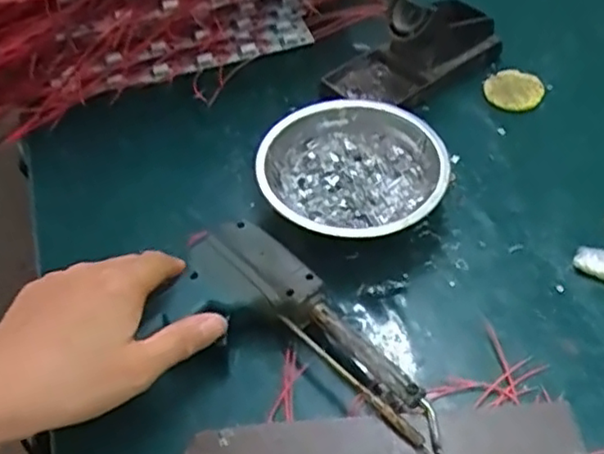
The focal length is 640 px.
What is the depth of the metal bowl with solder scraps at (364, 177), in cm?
45.4
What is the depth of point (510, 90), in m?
0.519
